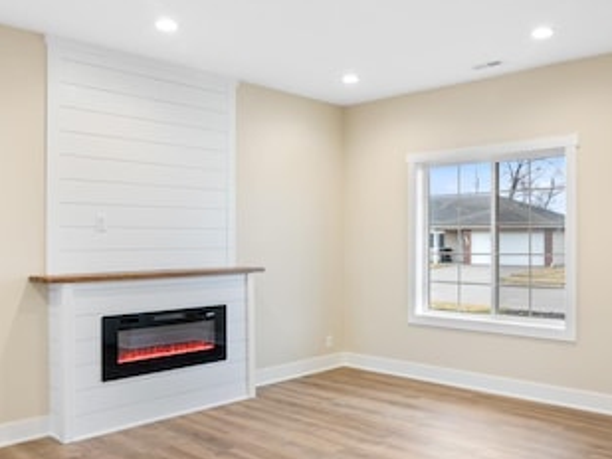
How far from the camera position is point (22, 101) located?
445 centimetres

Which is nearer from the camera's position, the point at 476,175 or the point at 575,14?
the point at 575,14

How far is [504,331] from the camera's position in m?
5.26

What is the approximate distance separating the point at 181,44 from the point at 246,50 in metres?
0.49

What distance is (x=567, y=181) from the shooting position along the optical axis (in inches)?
195

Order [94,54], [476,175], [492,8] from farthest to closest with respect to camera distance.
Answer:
[476,175] → [94,54] → [492,8]

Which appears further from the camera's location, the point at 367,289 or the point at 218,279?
the point at 367,289

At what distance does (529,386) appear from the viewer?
5.03 m

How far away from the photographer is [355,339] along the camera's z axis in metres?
6.52

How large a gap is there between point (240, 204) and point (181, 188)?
2.17 feet

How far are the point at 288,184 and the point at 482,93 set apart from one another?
2.04 m

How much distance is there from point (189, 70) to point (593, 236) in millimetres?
3637

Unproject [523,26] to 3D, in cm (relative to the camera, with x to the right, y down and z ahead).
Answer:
(150, -137, 420)

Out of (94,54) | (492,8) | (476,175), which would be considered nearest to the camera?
(492,8)

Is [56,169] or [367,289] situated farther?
[367,289]

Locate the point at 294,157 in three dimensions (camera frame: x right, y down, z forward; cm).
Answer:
(-10, -71, 625)

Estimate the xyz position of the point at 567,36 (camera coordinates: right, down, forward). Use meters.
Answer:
(1.88, -1.37, 4.37)

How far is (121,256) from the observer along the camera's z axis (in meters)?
4.89

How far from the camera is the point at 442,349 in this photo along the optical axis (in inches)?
225

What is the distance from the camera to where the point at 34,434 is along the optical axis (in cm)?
433

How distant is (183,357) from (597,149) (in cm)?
371

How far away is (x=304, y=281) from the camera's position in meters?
6.27

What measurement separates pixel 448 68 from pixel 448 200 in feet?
4.44
